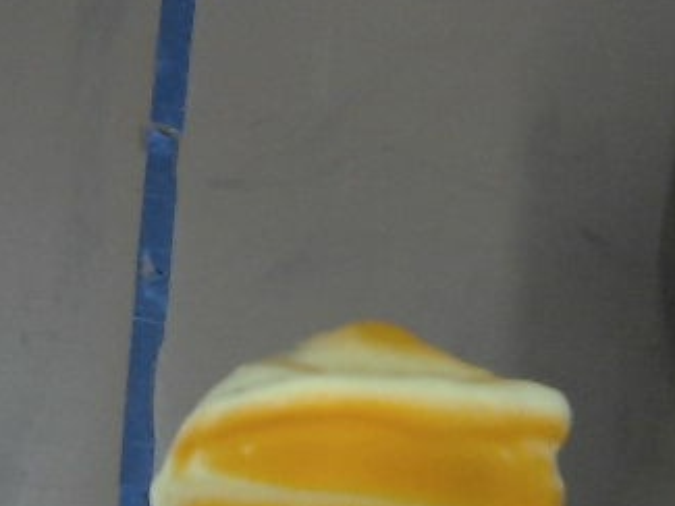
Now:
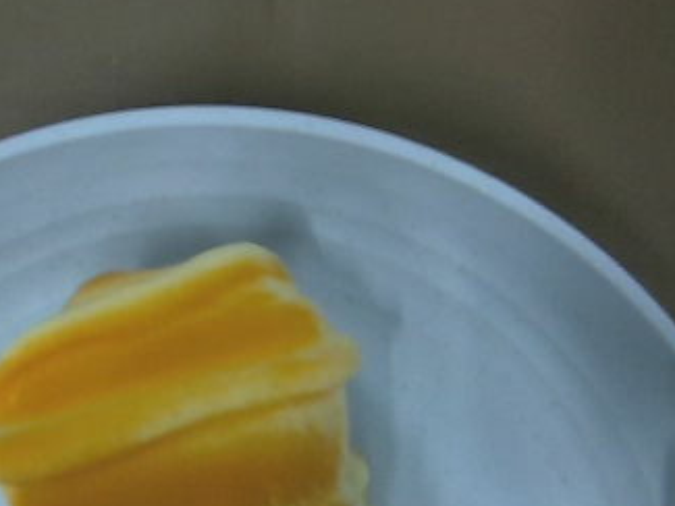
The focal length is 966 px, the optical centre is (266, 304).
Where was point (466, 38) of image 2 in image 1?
out of view
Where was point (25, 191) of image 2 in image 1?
out of view
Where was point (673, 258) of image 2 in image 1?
out of view
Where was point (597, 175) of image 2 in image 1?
out of view
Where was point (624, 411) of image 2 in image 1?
out of view
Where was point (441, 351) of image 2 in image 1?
out of view
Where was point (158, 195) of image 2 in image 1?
out of view
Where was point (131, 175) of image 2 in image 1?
out of view
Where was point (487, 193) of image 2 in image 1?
out of view
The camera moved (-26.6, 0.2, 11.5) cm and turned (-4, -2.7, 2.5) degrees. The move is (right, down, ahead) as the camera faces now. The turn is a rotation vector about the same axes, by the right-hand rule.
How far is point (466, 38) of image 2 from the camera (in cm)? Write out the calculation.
Match in image 1: out of view, so can't triangulate
Depth by eye ~ 17.8 cm
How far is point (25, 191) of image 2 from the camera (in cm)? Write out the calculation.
Match in image 1: out of view, so can't triangulate
Depth by eye ~ 16.4 cm
